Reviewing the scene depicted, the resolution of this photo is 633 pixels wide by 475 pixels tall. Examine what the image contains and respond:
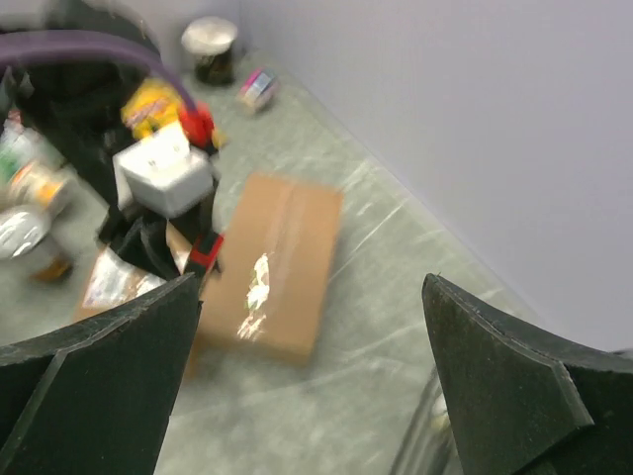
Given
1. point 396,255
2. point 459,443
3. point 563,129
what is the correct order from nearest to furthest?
point 459,443 → point 563,129 → point 396,255

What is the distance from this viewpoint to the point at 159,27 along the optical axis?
79.7cm

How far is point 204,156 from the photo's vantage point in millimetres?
259

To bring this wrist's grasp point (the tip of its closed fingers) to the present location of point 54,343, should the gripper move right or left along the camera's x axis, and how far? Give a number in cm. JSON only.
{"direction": "left", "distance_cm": 5.2}

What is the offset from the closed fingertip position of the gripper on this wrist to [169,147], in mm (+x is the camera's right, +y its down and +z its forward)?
(-95, -75, 104)

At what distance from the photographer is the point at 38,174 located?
61.0cm

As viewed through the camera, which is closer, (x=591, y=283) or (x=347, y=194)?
(x=591, y=283)

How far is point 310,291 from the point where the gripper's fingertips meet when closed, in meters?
0.403

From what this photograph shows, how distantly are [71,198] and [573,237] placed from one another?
81.8 centimetres

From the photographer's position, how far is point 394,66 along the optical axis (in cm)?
65.5

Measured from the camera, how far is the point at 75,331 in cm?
9.1

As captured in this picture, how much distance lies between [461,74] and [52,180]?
0.657 metres

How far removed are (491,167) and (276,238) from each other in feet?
1.153

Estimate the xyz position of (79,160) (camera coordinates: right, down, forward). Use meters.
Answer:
(-0.190, -0.058, 0.299)

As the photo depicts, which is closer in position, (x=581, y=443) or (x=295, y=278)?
(x=581, y=443)

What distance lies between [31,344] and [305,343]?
0.444 m

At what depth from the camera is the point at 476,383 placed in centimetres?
10.0

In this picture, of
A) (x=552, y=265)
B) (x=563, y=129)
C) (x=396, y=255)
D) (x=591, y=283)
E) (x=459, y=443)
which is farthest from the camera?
(x=396, y=255)

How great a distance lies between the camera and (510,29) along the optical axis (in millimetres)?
481

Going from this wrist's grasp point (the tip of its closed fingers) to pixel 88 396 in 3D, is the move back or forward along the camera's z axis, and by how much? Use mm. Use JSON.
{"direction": "back", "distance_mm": 68}

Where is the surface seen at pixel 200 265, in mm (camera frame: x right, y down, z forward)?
(-91, 22, 285)

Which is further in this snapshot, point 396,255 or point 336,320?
point 396,255

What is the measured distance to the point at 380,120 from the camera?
0.750 meters

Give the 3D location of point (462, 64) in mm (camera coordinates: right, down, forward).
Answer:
(200, -246, 557)

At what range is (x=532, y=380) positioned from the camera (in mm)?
73

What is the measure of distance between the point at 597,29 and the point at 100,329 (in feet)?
1.750

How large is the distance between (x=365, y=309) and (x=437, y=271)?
16.3 centimetres
